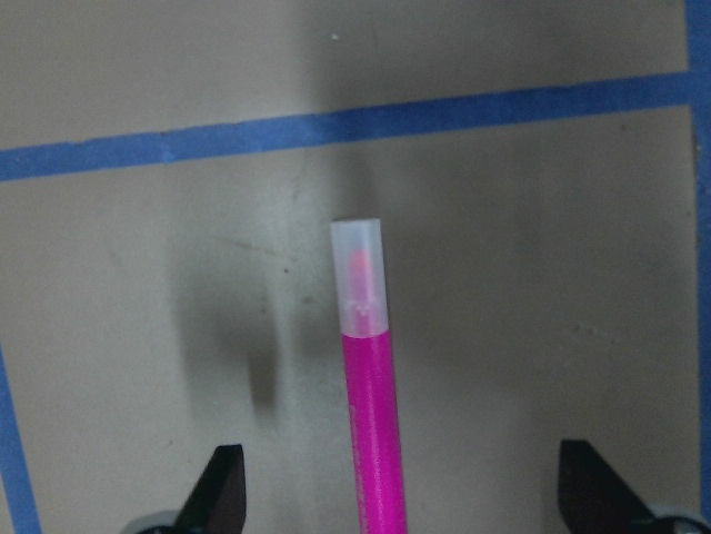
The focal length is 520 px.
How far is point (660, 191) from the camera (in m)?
0.165
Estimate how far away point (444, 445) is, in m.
0.178
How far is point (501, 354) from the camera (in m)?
0.173
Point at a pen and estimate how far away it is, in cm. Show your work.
Location: (373, 412)
Endpoints: (346, 379), (394, 375)
Apparent size = sqrt((394 - 346)**2 + (379 - 375)**2) = 48 px
True size ~ 1.6 cm
Distance = focal length * true size / apparent size = 520 * 1.6 / 48 = 17.3 cm
